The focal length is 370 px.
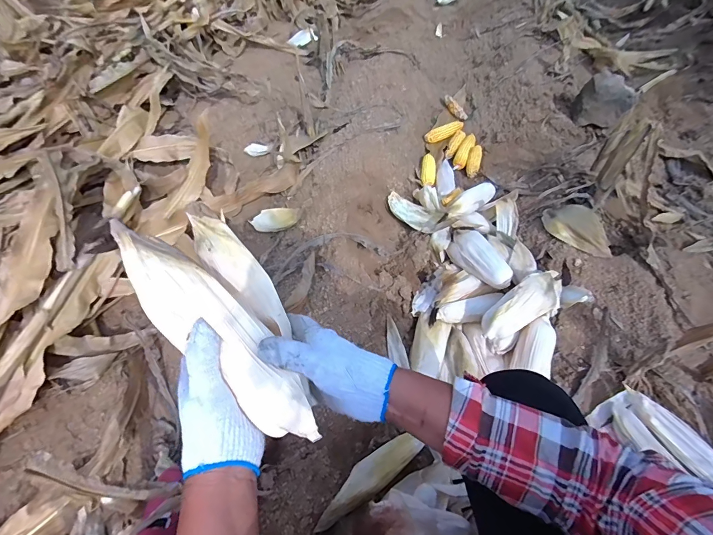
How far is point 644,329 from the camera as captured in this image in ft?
2.662

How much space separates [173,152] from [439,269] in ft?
2.876

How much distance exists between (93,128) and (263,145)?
530 mm

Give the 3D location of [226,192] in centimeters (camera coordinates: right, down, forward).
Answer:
(-39.6, -22.7, 111.9)

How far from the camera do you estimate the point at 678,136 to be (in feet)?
4.323

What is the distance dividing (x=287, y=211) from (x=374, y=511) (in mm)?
796

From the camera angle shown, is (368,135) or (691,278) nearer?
(691,278)

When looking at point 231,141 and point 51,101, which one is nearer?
point 51,101

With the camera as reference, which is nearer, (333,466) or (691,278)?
(333,466)

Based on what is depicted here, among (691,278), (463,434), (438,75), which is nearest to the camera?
(463,434)

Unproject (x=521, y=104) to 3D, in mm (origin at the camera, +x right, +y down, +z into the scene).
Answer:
(611, -601, 1354)

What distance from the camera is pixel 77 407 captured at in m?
0.805

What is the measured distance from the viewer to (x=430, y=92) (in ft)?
5.038

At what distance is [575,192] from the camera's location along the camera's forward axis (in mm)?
1013

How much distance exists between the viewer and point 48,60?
3.928 ft

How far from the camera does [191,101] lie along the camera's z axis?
1.437 m

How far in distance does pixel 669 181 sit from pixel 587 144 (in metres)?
0.290

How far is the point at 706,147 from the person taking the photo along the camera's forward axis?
123.8cm

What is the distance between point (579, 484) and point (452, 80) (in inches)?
67.90

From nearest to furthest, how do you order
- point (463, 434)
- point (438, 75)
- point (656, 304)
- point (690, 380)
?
point (463, 434), point (690, 380), point (656, 304), point (438, 75)

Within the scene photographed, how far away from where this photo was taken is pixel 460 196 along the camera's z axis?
108.6 cm

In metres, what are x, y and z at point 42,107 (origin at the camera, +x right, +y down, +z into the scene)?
(-0.910, -0.464, 1.065)

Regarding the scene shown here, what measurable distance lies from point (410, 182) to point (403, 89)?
474mm
